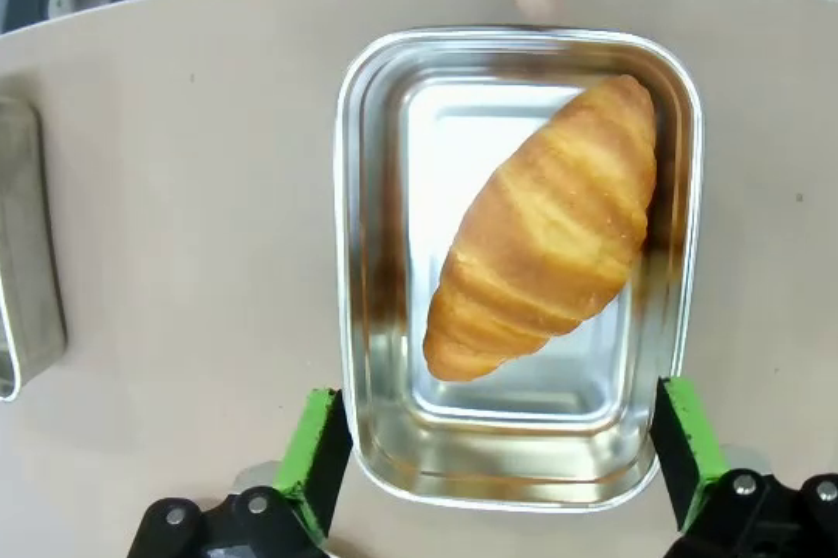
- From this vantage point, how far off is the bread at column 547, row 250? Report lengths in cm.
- 19.9 centimetres
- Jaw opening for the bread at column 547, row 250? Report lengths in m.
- 0.065 metres
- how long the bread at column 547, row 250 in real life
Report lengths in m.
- 0.131 metres
